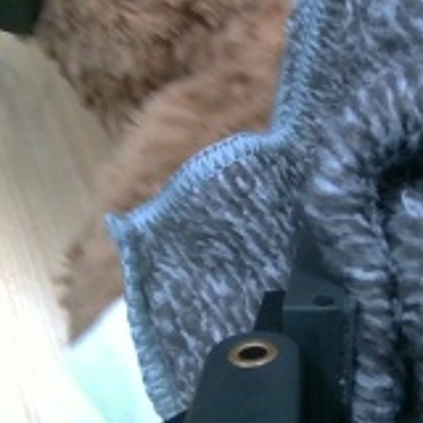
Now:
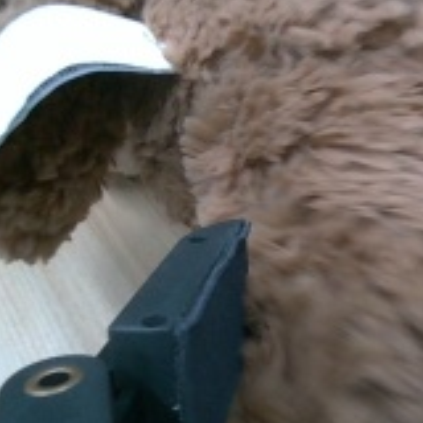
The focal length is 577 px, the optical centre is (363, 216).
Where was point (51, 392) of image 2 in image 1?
on the gripper
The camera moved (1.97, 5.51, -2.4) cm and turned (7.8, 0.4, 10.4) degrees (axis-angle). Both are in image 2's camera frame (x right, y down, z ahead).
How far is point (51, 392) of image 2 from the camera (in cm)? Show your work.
Match in image 1: it moves with the camera, so can't triangulate
Depth ≈ 6.1 cm
